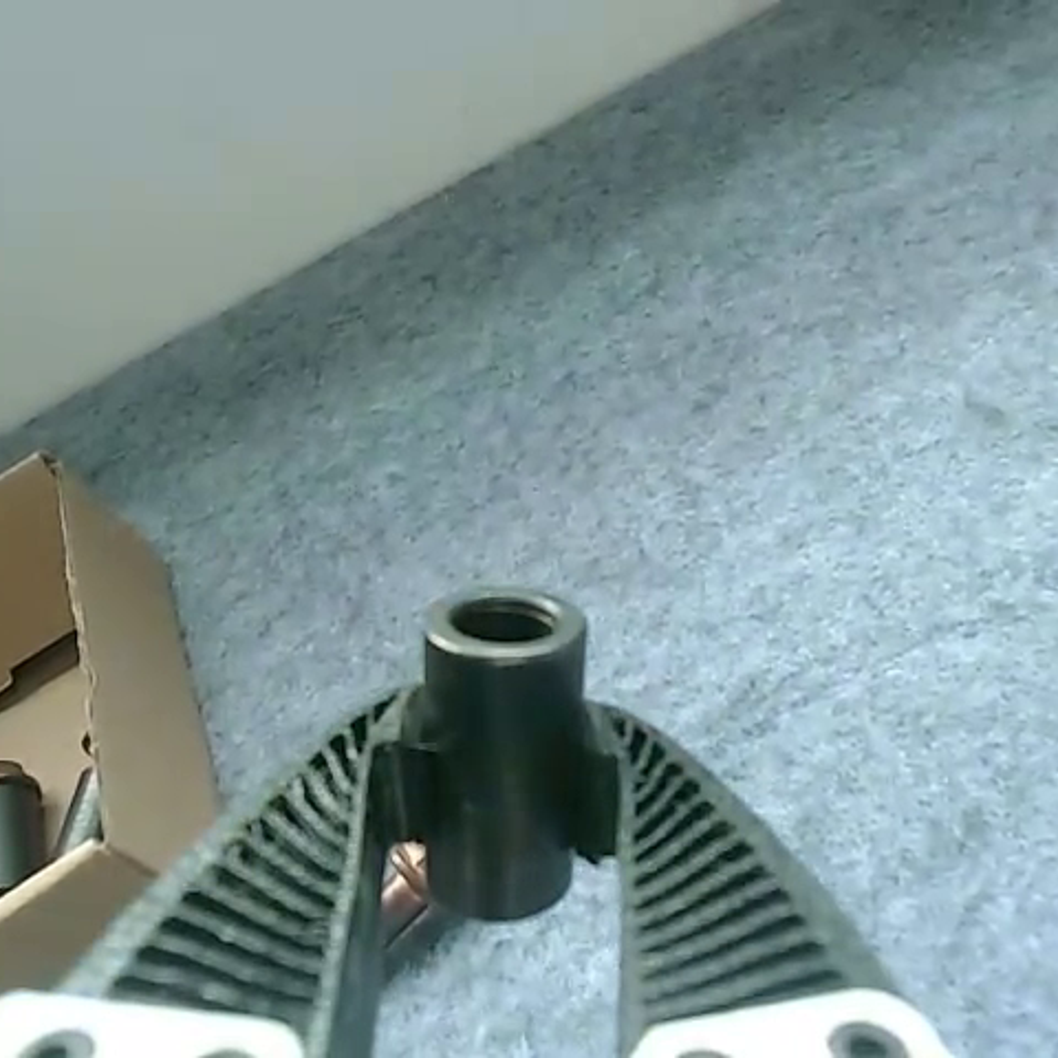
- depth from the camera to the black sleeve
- About 107 mm.
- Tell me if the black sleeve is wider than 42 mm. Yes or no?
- No
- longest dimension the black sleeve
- 37 mm, roughly.
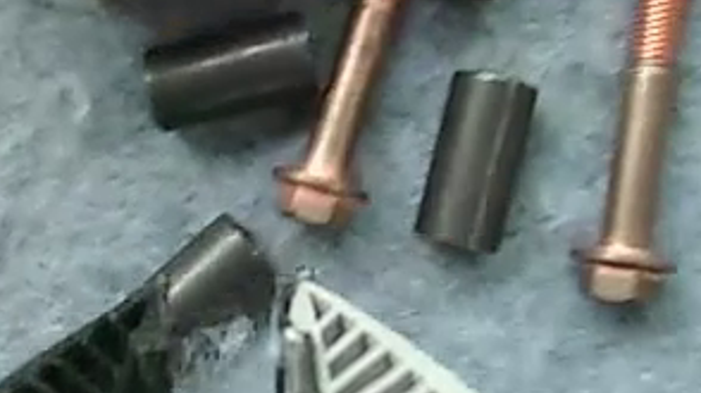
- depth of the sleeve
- About 218 mm.
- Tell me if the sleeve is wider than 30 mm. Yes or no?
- No
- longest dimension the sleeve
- 34 mm, roughly.
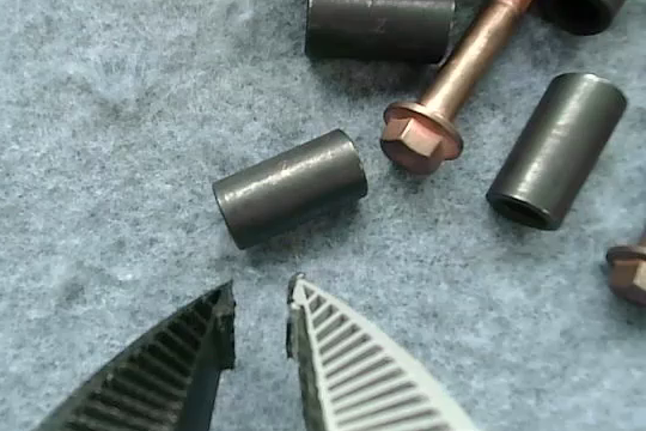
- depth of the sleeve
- About 125 mm.
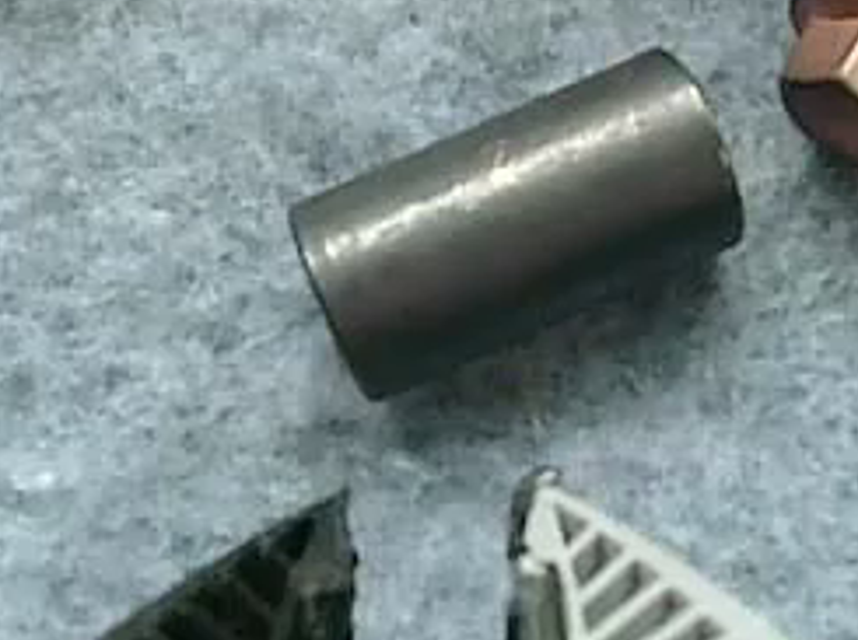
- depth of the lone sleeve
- About 125 mm.
